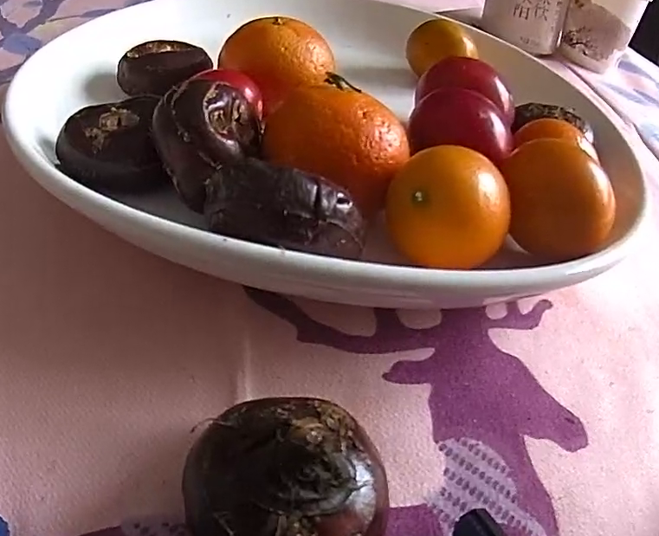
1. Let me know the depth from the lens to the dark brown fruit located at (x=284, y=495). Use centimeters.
about 8.7 centimeters
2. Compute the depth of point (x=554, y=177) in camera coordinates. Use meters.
about 0.144 meters
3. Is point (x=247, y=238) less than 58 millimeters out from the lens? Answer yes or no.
no
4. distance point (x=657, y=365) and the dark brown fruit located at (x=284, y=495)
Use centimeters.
about 14.7 centimeters
